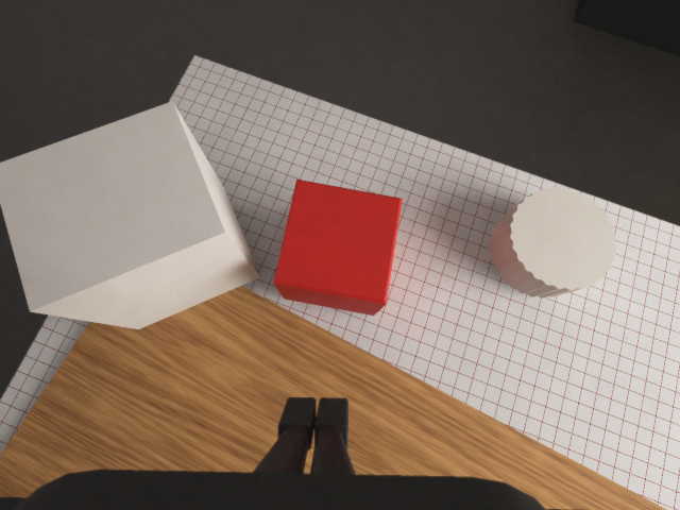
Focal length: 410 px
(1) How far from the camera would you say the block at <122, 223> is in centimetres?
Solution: 15.0
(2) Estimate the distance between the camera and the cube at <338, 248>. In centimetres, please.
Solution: 18.7
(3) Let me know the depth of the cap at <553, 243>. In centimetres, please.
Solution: 21.4
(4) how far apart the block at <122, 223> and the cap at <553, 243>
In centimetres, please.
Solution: 20.2
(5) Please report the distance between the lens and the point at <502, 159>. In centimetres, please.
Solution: 122.2
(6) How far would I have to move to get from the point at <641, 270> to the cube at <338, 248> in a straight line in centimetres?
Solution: 18.8
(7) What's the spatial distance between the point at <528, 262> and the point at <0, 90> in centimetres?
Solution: 158.8
